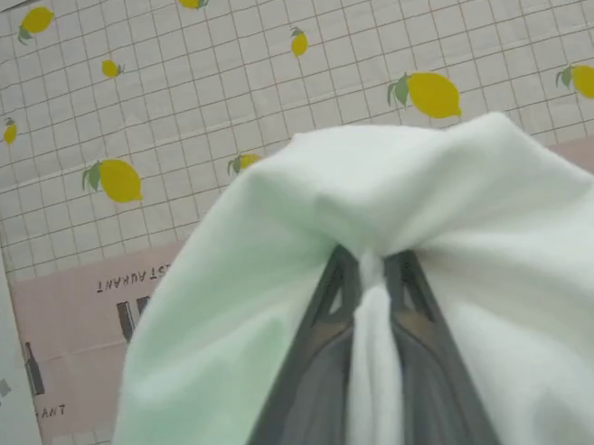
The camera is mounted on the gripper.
Query: the depth at pixel (103, 162)?
Result: 79.9 centimeters
Query: Depth-wise, pixel (0, 32) or pixel (361, 30): which comes first?
Result: pixel (361, 30)
Query: How much distance lies between pixel (353, 58) and pixel (351, 44), point to point?
Result: 2.6 centimeters
Query: How far is pixel (474, 72) from where the picture was taken?
Result: 71.1 centimeters
Query: From the camera, how far is pixel (209, 40)?
Result: 78.6 centimeters
Query: What distance is there between pixel (361, 30) and pixel (103, 162)?
Result: 49.3 centimeters
Query: What is the distance between the camera and pixel (353, 58)?
Result: 76.0 centimeters
